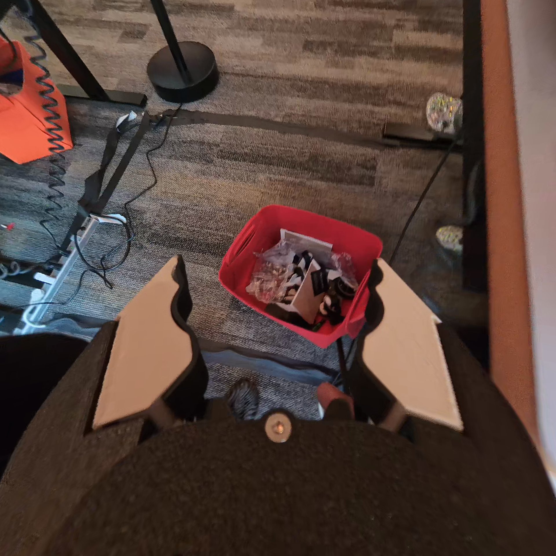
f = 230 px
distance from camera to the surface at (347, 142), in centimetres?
approximately 113.8 cm

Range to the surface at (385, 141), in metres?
approximately 1.126 m

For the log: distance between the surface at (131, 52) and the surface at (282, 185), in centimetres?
approximately 136.0 cm

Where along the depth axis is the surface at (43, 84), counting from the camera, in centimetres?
approximately 111.5 cm

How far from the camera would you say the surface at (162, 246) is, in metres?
approximately 1.025 m

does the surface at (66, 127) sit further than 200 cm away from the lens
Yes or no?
no

